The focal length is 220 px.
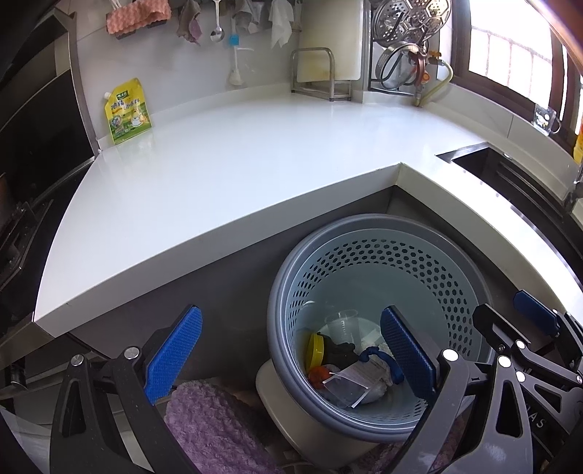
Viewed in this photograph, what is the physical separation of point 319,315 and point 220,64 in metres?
0.729

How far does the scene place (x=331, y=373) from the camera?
31.7cm

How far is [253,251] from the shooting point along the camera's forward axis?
0.749ft

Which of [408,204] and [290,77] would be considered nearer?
[408,204]

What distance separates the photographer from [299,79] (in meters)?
0.606

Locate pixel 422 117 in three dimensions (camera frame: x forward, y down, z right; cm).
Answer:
(50.0, -37.4, 38.7)

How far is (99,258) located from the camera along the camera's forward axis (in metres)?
0.155

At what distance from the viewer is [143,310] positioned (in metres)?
0.187

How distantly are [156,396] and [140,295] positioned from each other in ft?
0.482

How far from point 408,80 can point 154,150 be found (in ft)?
2.449

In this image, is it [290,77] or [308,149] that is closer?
[308,149]

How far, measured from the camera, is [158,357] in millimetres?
64

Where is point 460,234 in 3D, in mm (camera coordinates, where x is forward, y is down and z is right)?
(229, -12, 218)

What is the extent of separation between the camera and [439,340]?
26.3 cm

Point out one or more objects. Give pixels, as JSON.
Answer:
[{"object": "purple mat", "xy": [214, 426]}]

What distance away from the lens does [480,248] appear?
0.197 metres

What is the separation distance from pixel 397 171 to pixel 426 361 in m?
0.266
